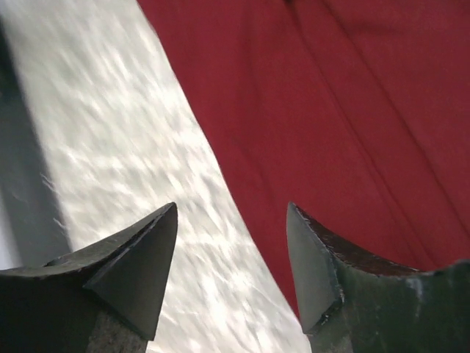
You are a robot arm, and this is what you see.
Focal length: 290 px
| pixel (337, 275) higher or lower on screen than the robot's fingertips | lower |
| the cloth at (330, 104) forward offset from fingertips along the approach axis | 11.1 cm |
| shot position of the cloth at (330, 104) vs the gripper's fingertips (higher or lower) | higher |
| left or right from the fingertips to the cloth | right |
